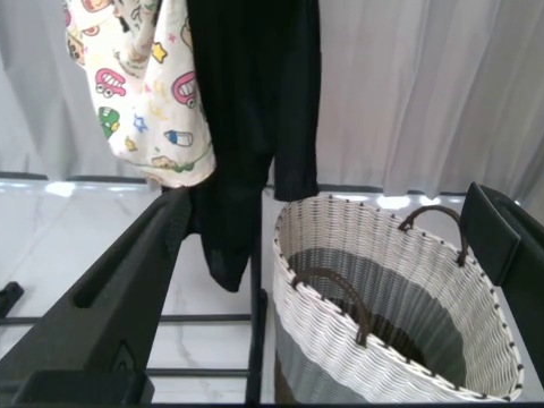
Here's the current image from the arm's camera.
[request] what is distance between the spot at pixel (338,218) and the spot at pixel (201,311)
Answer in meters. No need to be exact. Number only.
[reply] 0.52
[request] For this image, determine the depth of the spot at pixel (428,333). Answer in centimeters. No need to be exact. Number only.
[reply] 79
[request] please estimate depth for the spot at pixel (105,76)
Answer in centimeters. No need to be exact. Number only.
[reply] 59
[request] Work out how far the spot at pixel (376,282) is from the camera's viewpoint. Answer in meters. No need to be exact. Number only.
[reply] 0.87
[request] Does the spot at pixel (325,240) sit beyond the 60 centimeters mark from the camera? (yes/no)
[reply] Yes
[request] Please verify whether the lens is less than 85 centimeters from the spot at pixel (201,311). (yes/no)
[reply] No
